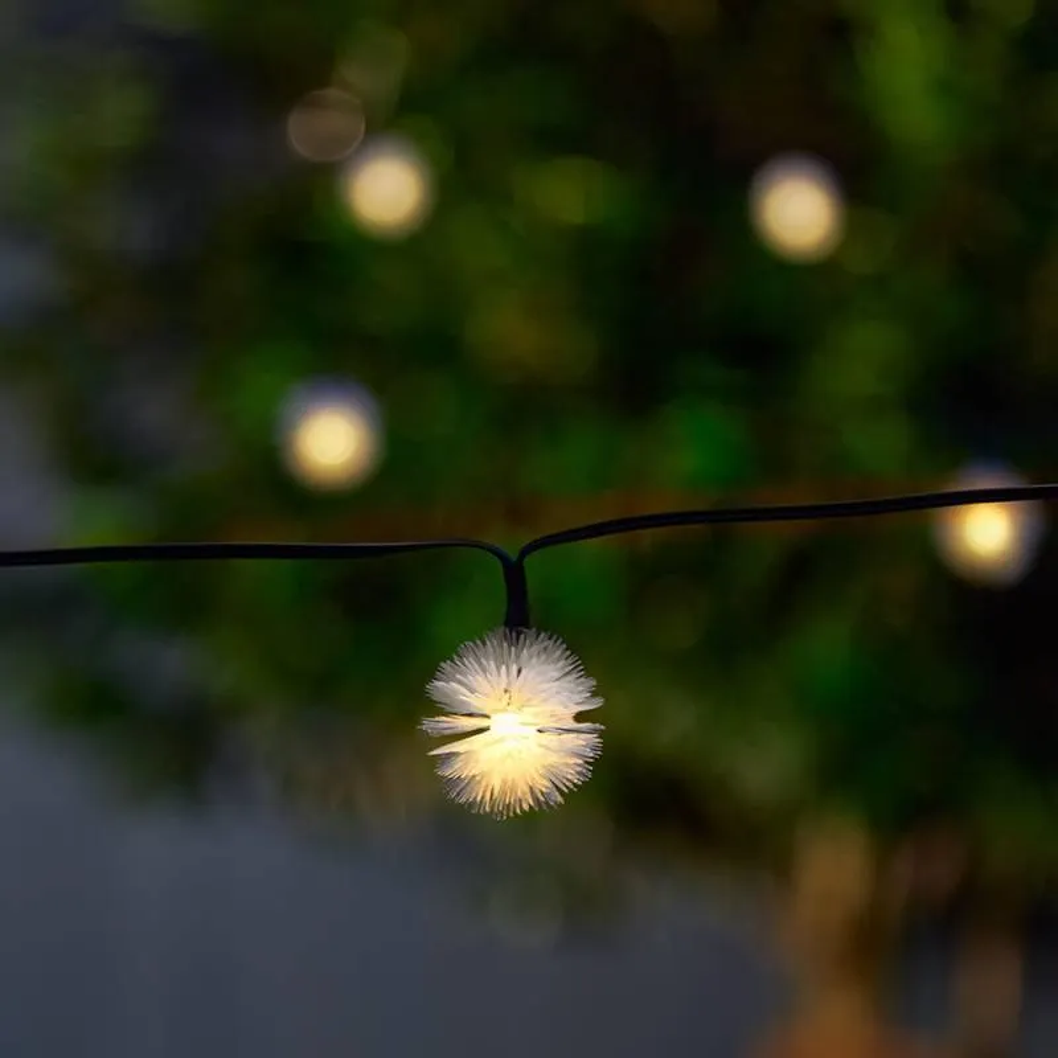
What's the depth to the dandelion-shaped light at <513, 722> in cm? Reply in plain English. It's about 42.1 cm away.
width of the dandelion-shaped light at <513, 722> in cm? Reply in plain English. Maybe 3.3 cm.
